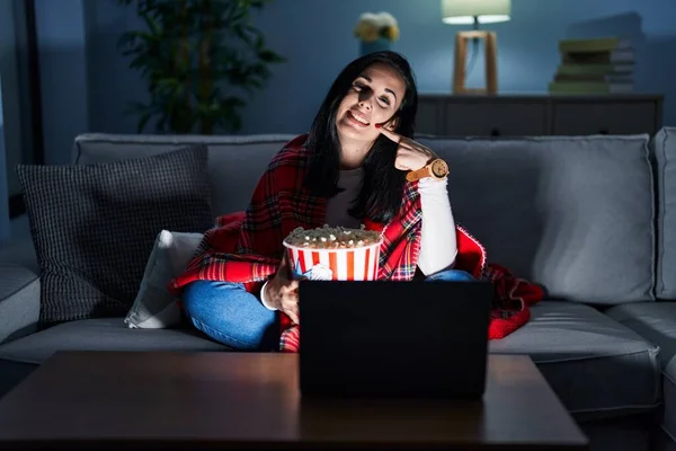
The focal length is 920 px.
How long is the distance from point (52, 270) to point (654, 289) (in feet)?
4.84

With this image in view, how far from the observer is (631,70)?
4.06 meters

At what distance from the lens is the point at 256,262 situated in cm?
184

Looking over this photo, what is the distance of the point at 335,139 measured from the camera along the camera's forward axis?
1879 millimetres

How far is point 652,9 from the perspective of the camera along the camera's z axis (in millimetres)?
4383

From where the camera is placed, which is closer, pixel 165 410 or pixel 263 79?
pixel 165 410

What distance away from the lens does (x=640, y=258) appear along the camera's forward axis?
229 cm

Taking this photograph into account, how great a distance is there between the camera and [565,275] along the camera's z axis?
7.47ft

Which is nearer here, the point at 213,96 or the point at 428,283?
the point at 428,283

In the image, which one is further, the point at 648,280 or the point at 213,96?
the point at 213,96

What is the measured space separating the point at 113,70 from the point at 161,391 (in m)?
3.42

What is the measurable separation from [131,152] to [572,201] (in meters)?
1.15

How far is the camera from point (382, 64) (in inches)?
72.7

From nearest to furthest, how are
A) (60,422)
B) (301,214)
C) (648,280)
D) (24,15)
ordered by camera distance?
(60,422) → (301,214) → (648,280) → (24,15)

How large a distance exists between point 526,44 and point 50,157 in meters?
2.30

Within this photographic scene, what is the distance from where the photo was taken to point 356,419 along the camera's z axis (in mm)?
1199

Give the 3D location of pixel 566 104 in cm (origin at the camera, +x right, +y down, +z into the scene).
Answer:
(100, -53, 403)

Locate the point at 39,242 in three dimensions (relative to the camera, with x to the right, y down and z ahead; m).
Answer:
(-0.70, 0.04, 2.15)

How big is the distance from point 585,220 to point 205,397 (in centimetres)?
131

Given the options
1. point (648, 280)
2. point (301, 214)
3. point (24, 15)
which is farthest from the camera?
point (24, 15)

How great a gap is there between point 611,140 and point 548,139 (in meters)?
0.16

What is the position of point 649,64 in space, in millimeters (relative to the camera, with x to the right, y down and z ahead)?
(1504, -775, 4418)

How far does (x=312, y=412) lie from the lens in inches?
48.4
